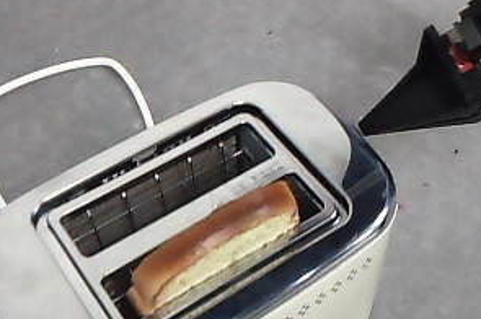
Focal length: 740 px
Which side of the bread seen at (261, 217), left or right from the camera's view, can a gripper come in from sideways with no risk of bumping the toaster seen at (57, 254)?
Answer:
right
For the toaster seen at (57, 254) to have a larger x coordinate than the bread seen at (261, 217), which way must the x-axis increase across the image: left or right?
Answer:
left
